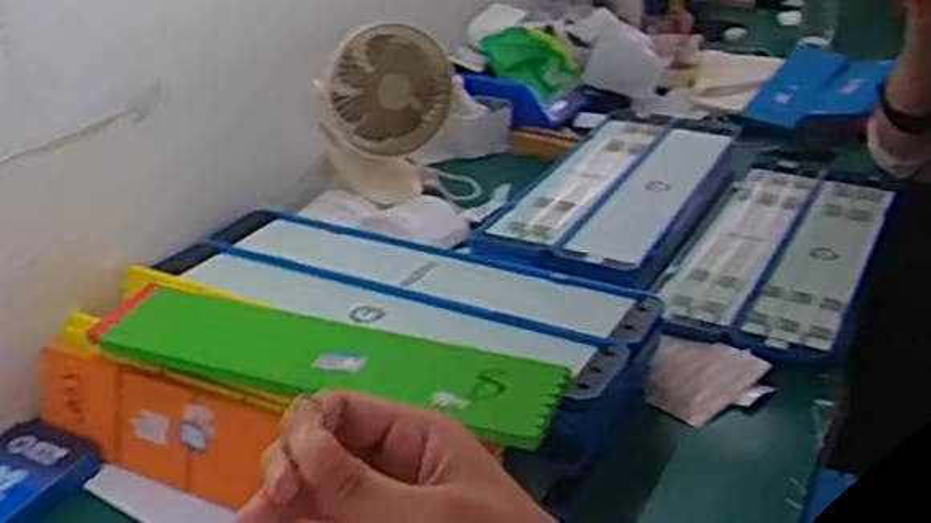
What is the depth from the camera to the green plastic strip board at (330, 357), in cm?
72.8
